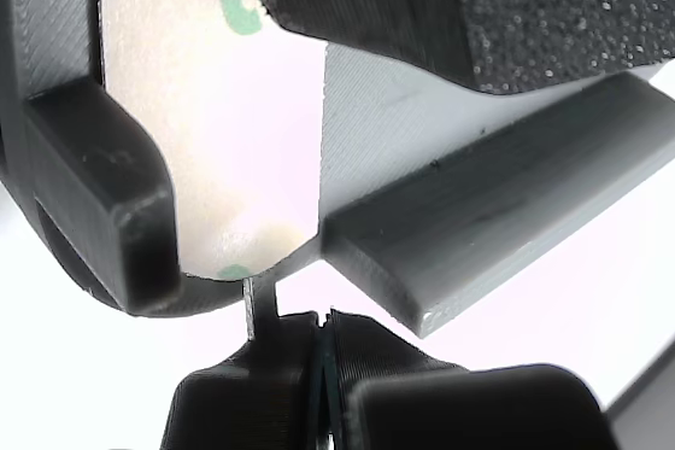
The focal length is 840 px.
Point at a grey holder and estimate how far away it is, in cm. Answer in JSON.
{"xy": [506, 209], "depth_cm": 13.2}
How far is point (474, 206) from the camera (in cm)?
13.1
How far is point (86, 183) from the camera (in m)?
0.066
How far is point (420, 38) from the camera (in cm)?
6.9
